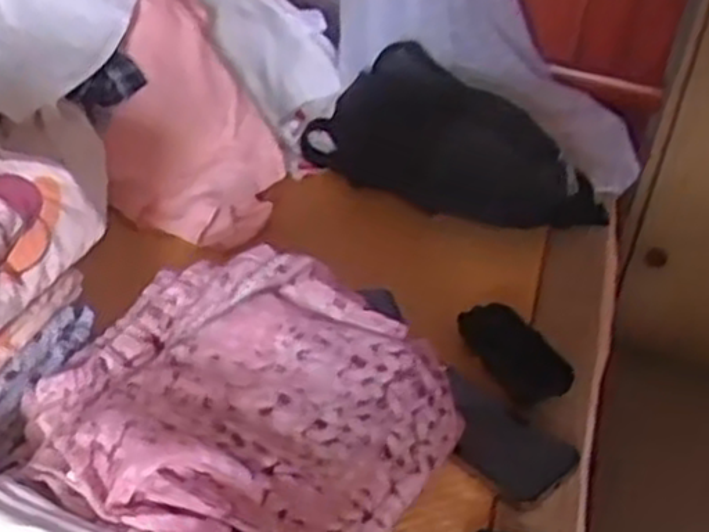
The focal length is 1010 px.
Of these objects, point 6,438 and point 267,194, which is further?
point 267,194

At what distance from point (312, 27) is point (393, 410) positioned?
21.55 inches

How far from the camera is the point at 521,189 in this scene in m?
0.991

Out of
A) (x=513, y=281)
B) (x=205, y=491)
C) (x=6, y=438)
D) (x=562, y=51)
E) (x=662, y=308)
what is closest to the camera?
(x=205, y=491)

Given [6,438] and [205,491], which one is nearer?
[205,491]

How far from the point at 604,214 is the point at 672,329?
0.529m

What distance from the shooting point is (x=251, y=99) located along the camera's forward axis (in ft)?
3.415

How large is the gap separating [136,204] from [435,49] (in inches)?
13.71

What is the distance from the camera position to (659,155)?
4.579 feet

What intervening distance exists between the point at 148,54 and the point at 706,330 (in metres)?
0.938

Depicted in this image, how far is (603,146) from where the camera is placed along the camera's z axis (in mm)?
1168

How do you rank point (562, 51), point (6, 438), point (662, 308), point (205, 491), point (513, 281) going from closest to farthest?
point (205, 491), point (6, 438), point (513, 281), point (562, 51), point (662, 308)

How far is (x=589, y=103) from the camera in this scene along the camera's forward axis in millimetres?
1215

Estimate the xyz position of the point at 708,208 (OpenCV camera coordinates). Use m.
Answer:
(0.512, -0.083, 1.463)

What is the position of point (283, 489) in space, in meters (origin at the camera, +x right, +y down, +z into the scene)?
(-0.044, 0.137, 0.620)

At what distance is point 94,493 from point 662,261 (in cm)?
108.0

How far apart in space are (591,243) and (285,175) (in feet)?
1.017

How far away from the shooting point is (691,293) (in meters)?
1.489

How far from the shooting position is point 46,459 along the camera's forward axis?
623 millimetres

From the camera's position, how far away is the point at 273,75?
1099mm

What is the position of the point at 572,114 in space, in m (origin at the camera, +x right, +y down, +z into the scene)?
(0.256, -0.178, 1.188)

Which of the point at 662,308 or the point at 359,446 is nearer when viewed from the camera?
the point at 359,446

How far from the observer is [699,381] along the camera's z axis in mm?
1504
